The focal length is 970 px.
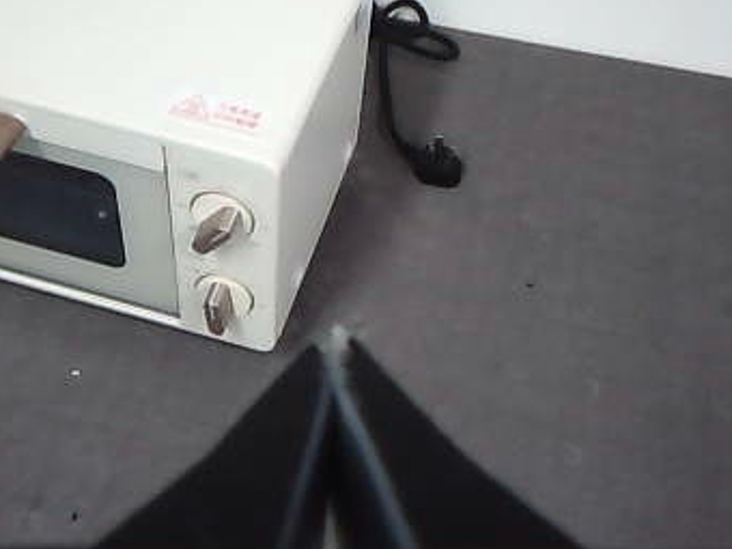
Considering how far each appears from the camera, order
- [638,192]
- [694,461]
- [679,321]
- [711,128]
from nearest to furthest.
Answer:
[694,461], [679,321], [638,192], [711,128]

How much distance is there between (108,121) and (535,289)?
0.352 meters

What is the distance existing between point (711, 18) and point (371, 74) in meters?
0.306

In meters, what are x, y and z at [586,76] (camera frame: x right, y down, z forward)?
(0.201, -0.181, 0.878)

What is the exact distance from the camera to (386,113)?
811 millimetres

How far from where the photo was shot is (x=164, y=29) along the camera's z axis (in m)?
0.549

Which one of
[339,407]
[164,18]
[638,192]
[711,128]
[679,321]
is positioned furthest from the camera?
[711,128]

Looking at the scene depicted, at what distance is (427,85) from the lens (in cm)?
84.8

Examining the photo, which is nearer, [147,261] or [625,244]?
[147,261]

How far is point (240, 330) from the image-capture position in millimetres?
616

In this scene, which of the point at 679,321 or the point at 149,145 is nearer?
the point at 149,145

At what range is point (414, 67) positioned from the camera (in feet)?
2.818

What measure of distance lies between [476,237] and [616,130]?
0.610 ft

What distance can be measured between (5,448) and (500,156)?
437mm

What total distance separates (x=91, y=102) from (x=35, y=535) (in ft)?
0.831

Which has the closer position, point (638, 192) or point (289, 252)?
point (289, 252)

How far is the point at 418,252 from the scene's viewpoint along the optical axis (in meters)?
0.729

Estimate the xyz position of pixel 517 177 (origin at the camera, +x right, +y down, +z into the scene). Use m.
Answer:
(0.124, -0.079, 0.789)

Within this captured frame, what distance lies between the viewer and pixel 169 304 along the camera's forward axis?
2.034 ft

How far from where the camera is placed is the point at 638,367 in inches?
27.07

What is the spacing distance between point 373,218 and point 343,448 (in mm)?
635

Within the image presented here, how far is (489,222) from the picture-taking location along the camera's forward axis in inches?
29.75

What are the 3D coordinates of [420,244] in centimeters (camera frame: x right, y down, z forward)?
(4.2, -2.3, 73.5)
